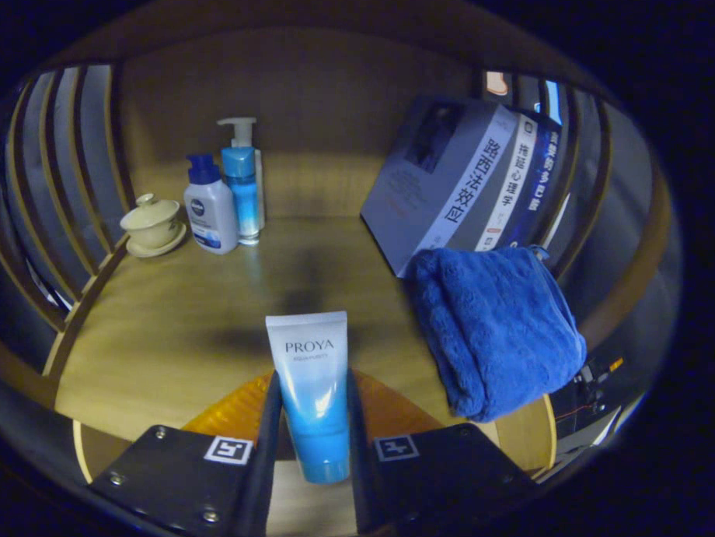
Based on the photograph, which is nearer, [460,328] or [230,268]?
[460,328]

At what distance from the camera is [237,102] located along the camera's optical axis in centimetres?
22.7

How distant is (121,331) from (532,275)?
0.424m

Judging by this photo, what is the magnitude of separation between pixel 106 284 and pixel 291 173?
0.305 m

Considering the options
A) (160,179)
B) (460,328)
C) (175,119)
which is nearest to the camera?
(460,328)

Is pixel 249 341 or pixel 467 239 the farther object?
pixel 467 239

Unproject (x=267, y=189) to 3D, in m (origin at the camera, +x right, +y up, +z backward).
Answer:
(-0.124, 0.131, -0.331)

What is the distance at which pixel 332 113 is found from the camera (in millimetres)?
275

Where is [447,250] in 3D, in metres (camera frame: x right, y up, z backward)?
(0.081, 0.018, -0.219)

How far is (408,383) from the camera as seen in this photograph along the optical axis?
187 mm

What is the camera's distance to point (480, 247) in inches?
10.90

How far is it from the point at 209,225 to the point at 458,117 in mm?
307

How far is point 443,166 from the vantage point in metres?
0.232

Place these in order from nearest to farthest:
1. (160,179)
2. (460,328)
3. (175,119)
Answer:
(460,328) → (175,119) → (160,179)

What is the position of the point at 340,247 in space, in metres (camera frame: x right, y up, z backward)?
(-0.021, 0.032, -0.328)

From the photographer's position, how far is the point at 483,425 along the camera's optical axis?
0.157 metres

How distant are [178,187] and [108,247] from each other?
142 millimetres

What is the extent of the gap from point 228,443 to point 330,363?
0.252 ft

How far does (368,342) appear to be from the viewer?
216 millimetres

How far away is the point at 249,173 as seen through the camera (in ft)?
0.799

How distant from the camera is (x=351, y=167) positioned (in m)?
0.341

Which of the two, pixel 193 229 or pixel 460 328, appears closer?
pixel 460 328

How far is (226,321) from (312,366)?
4.95 inches
